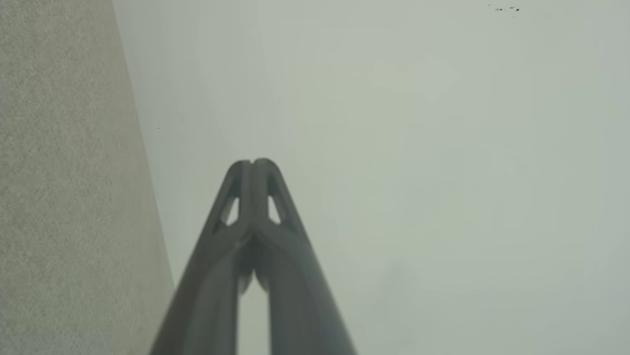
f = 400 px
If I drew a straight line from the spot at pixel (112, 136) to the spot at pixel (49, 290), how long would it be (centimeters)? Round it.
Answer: It comes to 13 cm.
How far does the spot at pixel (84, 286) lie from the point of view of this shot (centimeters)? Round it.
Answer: Estimated at 26 cm.
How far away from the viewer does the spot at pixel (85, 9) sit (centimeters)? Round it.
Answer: The spot at pixel (85, 9) sits about 25 cm away.
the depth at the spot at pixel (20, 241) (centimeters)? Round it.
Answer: Roughly 19 cm.
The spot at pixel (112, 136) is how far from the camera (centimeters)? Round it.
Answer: It's about 30 cm away.
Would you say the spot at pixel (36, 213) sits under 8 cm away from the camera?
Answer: No.
